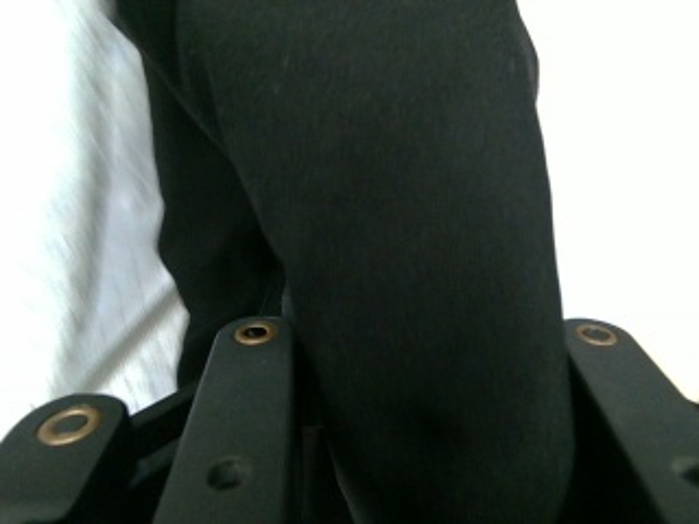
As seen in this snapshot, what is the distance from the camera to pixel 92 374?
139mm

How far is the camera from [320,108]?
69 mm

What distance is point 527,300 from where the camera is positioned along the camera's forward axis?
6.4cm

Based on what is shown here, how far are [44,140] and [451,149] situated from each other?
13.9 cm

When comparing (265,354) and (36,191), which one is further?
(36,191)

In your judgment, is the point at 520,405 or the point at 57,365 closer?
the point at 520,405

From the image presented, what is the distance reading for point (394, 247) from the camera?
0.220ft

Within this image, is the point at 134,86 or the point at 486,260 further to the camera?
the point at 134,86

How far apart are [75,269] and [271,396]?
105 millimetres

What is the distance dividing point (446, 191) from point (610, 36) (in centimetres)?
17.1

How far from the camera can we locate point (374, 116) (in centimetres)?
6.7

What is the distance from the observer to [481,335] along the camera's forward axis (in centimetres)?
6.5

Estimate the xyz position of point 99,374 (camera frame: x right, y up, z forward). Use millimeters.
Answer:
(-72, -32, 139)

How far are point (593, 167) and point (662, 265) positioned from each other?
52 mm

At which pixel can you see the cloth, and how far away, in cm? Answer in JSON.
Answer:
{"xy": [398, 271], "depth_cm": 6.7}

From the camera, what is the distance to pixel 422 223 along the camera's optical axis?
0.214ft

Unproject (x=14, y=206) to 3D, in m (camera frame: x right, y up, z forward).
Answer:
(-0.101, 0.017, 0.146)

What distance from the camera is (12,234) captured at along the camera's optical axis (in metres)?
0.145
